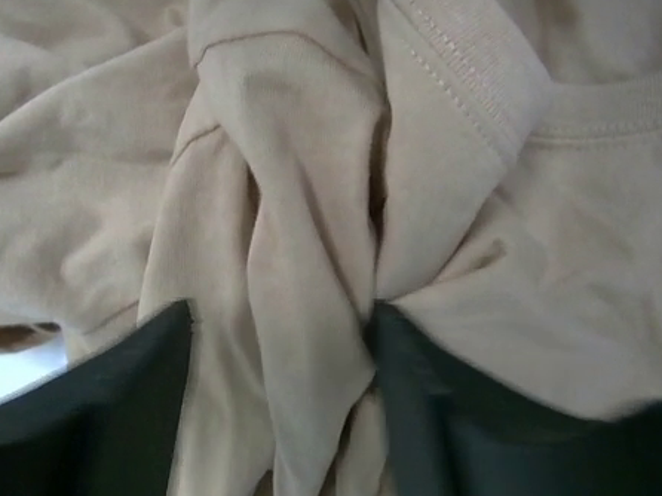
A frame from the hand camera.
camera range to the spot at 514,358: 16.2cm
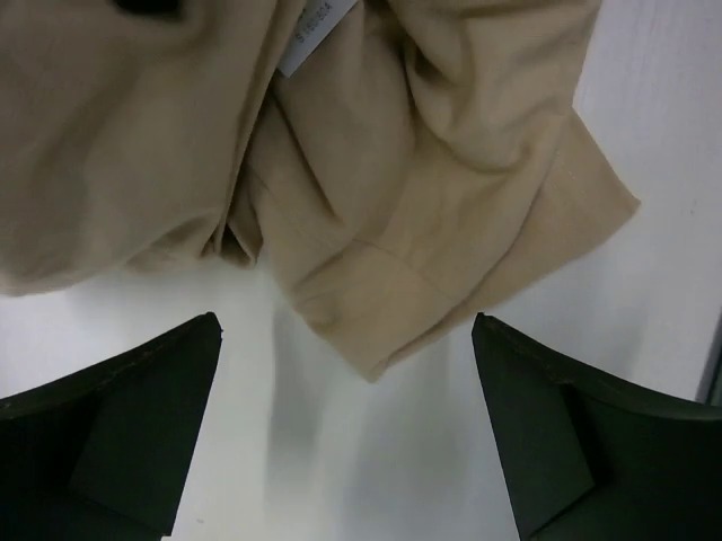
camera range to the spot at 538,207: 16.2cm
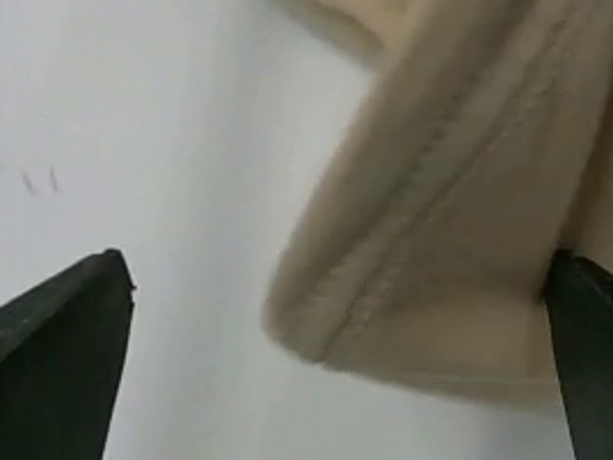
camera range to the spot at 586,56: 11.9cm
